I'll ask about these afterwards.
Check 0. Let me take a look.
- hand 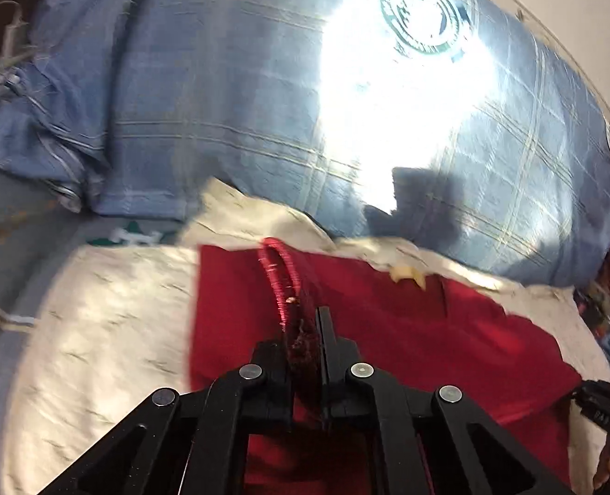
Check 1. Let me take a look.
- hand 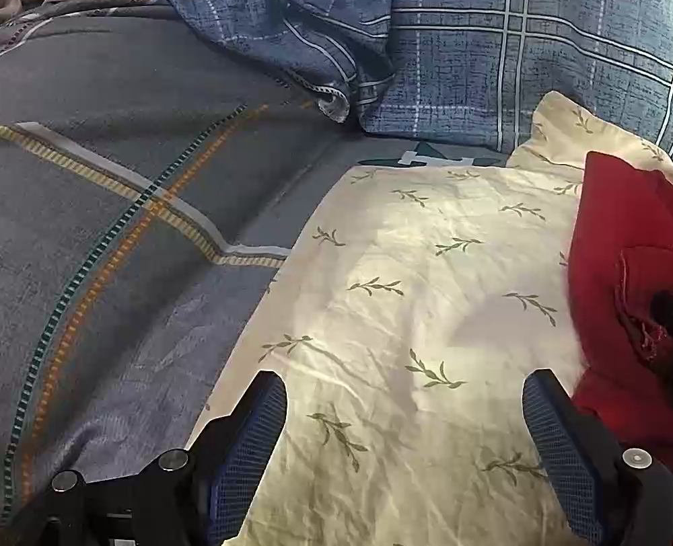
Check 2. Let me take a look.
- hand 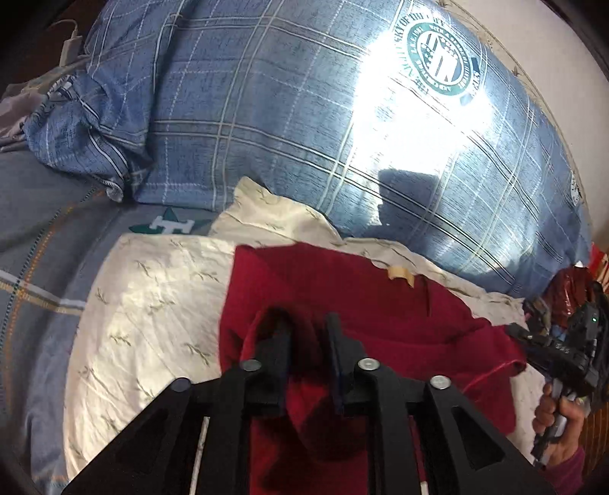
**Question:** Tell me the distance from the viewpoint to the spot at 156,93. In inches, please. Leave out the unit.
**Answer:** 8.1

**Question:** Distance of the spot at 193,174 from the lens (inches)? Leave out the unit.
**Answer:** 10.7

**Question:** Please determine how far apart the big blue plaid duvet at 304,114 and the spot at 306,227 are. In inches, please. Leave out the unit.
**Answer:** 5.7

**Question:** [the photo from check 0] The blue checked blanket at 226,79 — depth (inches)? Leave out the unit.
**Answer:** 10.2

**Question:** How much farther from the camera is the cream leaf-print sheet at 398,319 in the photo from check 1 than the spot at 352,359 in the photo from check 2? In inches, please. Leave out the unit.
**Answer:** 4.2

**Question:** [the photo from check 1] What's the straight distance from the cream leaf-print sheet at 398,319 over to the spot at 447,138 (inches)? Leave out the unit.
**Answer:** 8.5

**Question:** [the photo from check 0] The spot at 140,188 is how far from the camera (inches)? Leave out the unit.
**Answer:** 11.3

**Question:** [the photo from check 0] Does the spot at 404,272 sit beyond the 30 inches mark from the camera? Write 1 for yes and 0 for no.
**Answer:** 0

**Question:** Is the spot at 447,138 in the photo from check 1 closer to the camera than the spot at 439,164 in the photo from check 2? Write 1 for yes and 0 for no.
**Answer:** 0

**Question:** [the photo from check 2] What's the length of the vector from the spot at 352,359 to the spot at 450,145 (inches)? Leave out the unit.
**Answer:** 12.3

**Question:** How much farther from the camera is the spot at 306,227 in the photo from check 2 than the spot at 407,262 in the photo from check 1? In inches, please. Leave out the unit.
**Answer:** 3.6

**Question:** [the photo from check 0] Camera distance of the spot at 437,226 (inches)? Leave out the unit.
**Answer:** 12.8

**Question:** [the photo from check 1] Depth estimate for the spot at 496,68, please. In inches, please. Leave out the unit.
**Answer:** 11.6

